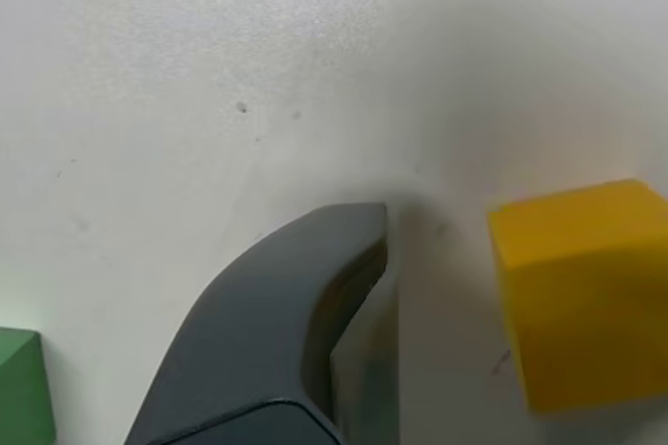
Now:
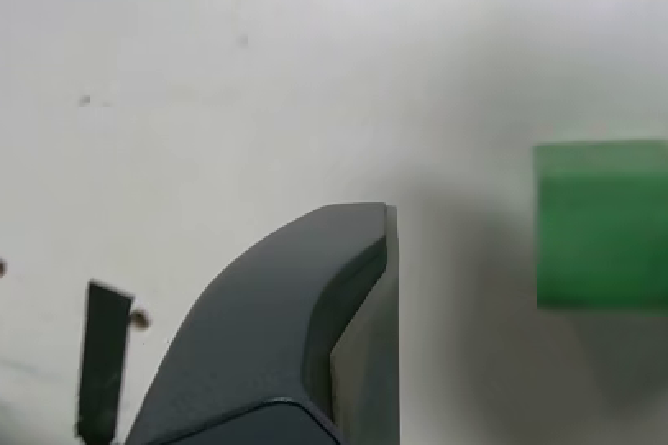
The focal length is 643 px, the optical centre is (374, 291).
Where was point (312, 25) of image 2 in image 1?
out of view
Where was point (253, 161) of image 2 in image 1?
out of view
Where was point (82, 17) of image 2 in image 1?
out of view
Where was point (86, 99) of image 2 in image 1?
out of view
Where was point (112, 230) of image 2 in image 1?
out of view
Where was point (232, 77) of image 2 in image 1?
out of view
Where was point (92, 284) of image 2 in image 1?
out of view
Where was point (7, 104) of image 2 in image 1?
out of view
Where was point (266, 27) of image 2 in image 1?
out of view
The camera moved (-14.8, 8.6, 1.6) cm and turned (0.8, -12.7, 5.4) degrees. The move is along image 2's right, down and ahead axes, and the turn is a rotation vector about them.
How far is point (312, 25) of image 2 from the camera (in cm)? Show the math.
Same point in image 1: out of view, so can't triangulate
Estimated depth ≈ 20.5 cm
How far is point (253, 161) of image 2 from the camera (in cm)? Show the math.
Same point in image 1: out of view, so can't triangulate
Estimated depth ≈ 22.9 cm
